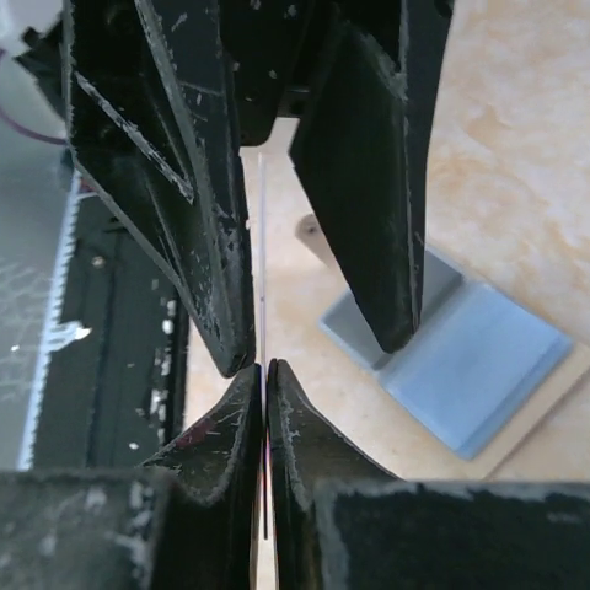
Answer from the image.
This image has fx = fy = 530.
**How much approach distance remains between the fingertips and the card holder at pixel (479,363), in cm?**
9.9cm

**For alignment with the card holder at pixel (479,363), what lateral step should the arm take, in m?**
Right 0.125m

